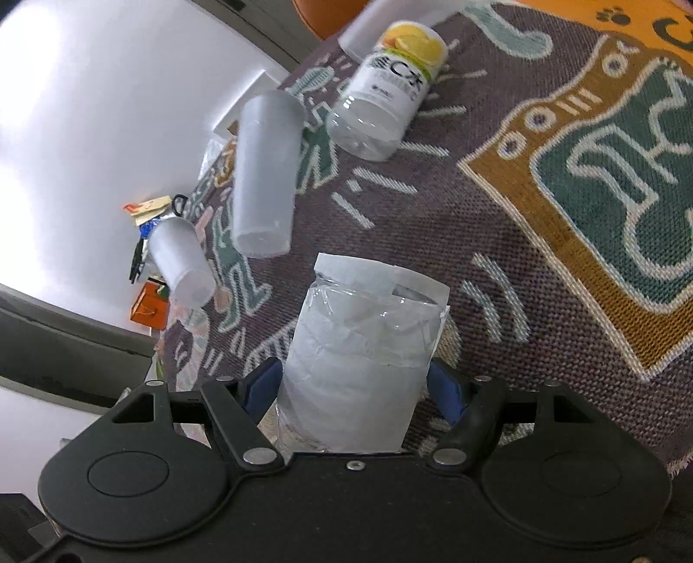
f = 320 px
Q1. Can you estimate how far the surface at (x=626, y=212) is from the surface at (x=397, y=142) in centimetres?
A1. About 17.6 centimetres

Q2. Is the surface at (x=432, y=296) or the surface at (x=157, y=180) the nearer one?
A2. The surface at (x=432, y=296)

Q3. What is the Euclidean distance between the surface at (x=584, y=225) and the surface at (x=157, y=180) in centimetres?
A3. About 211.5 centimetres

